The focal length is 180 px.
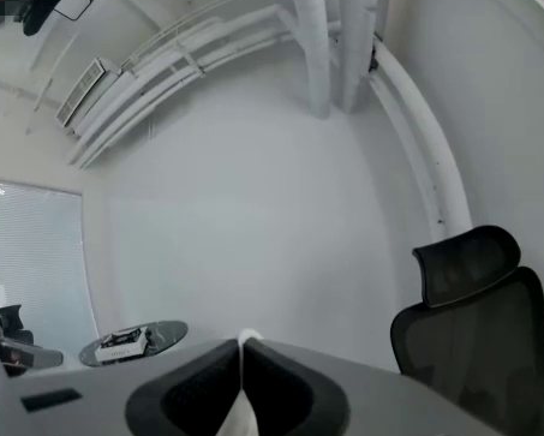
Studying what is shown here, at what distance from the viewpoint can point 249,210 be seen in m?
1.337

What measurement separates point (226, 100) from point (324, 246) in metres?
1.544

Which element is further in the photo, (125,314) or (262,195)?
(125,314)

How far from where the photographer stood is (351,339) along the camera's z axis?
40.75 inches

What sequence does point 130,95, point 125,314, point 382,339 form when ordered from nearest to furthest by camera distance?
point 382,339, point 130,95, point 125,314

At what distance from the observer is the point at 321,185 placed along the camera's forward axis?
4.104 feet

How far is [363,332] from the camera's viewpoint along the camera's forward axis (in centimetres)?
102.7

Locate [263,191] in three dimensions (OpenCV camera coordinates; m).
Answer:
(-0.059, -0.194, 1.336)

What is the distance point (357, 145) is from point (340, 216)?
522mm

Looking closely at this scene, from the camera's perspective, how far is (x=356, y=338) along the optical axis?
3.377 ft

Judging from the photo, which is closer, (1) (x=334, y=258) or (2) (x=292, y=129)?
(1) (x=334, y=258)

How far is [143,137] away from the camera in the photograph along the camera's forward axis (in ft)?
5.894

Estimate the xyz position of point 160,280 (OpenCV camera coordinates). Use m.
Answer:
(-1.053, 0.574, 1.435)

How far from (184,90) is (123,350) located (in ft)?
8.062

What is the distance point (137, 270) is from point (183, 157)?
1.261 m

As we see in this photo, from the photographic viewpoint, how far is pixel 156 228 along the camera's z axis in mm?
1525

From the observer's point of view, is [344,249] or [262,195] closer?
[344,249]

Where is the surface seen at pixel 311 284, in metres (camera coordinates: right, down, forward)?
(0.274, 0.432, 1.160)

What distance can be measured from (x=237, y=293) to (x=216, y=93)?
1.874 m

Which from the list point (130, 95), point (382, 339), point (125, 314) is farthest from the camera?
point (125, 314)

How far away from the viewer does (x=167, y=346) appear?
734mm

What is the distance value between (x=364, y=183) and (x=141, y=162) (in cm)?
217.5

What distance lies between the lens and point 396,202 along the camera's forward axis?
44.12 inches
